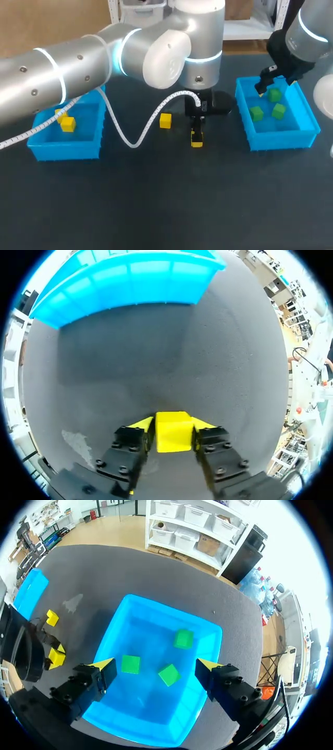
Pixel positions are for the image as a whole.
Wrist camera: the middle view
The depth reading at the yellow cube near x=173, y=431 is 8 cm.
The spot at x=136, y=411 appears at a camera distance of 11 cm.
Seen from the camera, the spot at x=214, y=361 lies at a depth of 12 cm.
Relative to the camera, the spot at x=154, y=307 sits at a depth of 11 cm.
